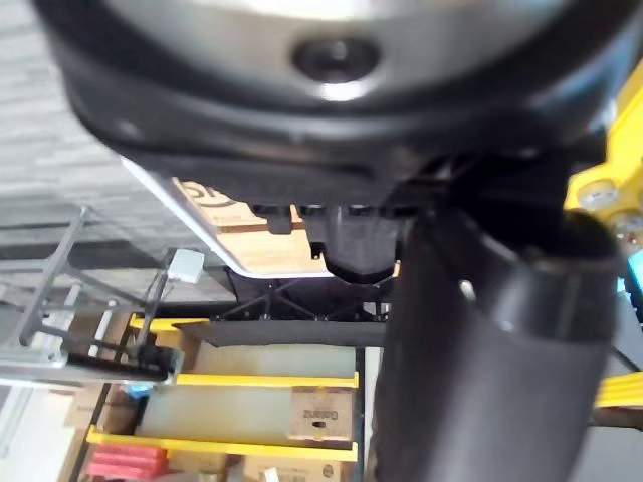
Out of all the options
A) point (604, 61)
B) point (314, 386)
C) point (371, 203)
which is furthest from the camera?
point (314, 386)

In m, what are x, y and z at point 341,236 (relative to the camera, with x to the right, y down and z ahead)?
(0.004, -0.014, 0.200)

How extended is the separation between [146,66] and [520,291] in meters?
0.065

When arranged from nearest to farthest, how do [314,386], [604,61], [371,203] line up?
[604,61], [371,203], [314,386]

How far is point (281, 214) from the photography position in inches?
4.40

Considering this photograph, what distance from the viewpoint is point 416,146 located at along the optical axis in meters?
0.051

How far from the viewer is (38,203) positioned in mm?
1259

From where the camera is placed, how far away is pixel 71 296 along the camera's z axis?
135.9cm

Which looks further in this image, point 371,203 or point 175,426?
point 175,426

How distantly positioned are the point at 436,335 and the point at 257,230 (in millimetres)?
371

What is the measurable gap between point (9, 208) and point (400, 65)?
192.8 cm

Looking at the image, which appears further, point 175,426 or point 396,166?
point 175,426

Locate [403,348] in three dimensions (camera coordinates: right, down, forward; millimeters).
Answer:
(14, 19, 63)

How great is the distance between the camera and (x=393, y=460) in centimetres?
6.7

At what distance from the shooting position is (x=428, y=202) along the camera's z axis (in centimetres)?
6.6

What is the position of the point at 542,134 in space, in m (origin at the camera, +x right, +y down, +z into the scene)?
(0.034, -0.020, 0.049)

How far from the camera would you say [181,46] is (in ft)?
0.146

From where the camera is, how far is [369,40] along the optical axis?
0.145ft

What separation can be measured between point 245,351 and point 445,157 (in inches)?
60.31

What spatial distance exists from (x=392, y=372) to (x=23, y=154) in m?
1.575

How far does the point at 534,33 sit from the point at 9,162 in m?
1.676

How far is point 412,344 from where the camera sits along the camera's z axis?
61 mm

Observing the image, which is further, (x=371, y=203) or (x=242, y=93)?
(x=371, y=203)
